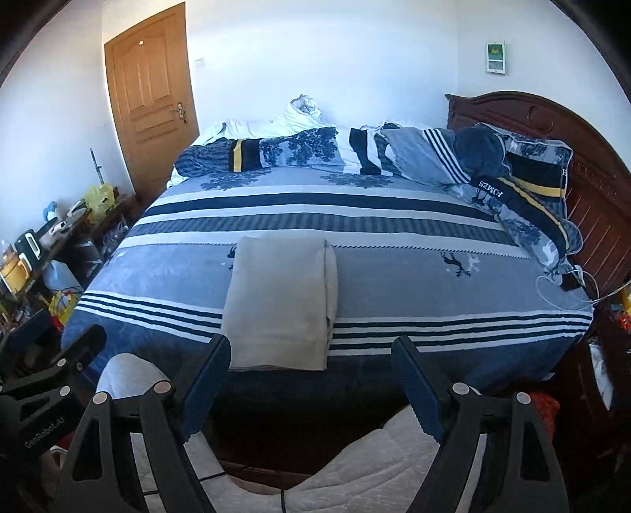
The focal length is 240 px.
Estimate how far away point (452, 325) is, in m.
0.465
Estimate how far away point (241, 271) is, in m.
0.528
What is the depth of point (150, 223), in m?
0.852
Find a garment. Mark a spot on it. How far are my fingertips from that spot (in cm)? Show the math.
Where the fingertips would meet: at (313, 338), depth ≈ 12.9 cm
Garment: at (280, 304), depth ≈ 48.0 cm
Ahead = object depth - fingertip depth = 48.0 - 12.9 = 35.1 cm
Right of the fingertips ≈ -6.4 cm
Down from the fingertips ≈ 2.8 cm
Total distance = √(ahead² + right² + down²) = √(35.1² + (-6.4)² + 2.8²) = 35.8 cm
